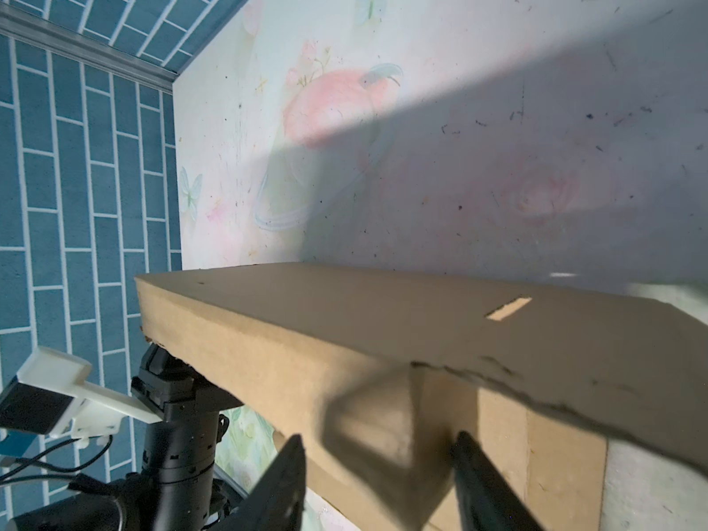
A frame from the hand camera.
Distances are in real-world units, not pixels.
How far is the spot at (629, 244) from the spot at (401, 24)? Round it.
10 inches
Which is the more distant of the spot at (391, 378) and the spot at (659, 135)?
The spot at (659, 135)
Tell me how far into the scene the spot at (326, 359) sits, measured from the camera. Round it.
4 inches
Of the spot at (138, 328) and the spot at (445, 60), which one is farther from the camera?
The spot at (138, 328)
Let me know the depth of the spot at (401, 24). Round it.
11 inches
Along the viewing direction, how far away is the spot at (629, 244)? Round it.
7 inches
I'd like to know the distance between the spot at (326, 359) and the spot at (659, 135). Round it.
8 inches
